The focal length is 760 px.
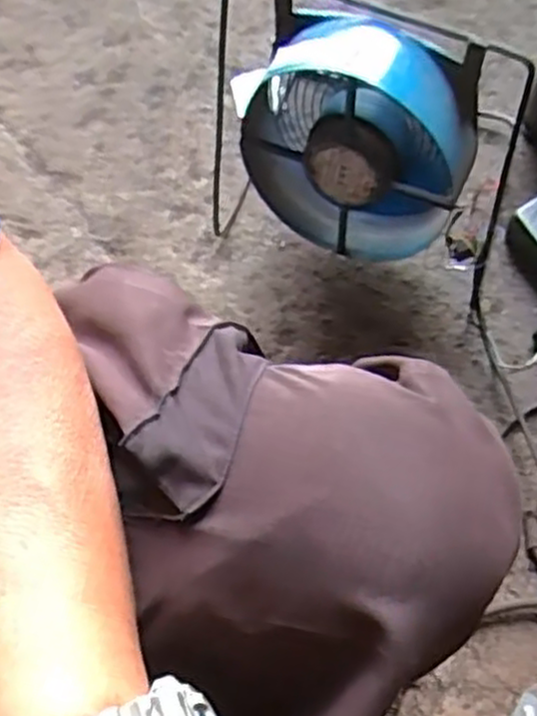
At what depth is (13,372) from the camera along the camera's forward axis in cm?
28.1

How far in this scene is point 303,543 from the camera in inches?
10.21

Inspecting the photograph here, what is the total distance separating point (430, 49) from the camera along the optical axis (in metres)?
0.641

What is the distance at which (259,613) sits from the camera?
0.269 metres

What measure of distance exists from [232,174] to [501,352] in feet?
1.177

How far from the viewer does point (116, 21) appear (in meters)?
0.953

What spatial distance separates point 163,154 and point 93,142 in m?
0.076

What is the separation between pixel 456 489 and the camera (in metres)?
0.263

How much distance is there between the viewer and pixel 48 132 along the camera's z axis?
913mm

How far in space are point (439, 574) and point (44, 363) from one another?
6.31 inches

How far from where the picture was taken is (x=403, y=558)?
0.253m

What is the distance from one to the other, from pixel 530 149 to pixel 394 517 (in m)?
0.703

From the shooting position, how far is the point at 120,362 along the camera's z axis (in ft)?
1.074

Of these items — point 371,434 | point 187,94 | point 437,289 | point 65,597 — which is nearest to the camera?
point 65,597

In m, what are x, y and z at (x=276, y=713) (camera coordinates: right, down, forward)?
(0.003, 0.135, 0.278)

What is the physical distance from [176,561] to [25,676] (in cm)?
6.7

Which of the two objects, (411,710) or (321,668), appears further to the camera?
(411,710)

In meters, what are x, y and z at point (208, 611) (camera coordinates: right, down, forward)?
(-0.022, 0.093, 0.275)

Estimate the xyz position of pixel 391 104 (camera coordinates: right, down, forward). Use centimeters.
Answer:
(10.1, -20.0, 63.9)

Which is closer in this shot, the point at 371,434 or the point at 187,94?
the point at 371,434

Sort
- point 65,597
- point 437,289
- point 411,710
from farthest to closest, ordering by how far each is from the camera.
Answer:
1. point 437,289
2. point 411,710
3. point 65,597

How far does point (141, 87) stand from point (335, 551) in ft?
2.560

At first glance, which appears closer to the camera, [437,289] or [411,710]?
[411,710]
